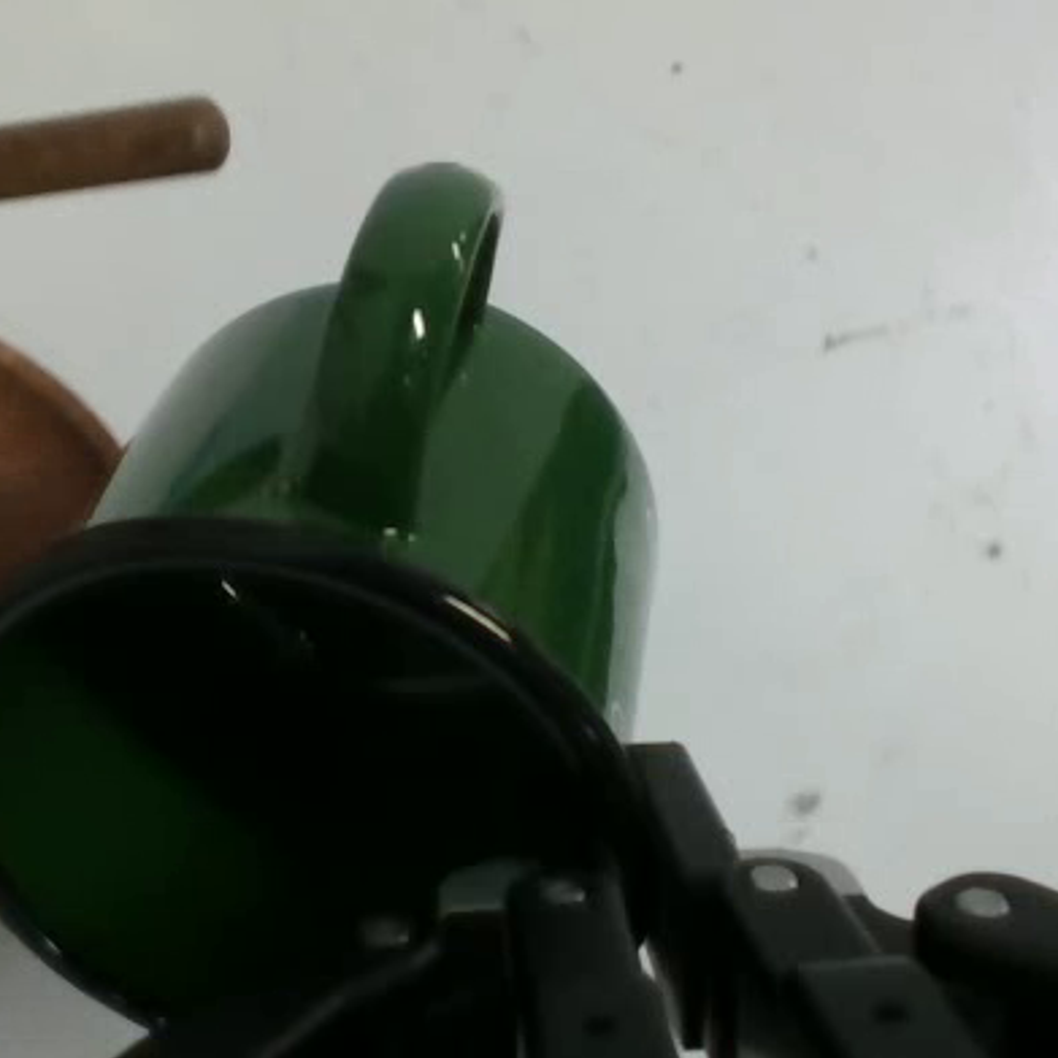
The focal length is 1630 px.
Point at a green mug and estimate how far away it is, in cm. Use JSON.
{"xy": [323, 669], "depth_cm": 24.2}
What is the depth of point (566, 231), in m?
0.430
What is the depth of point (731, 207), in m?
0.448
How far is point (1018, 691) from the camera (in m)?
0.401
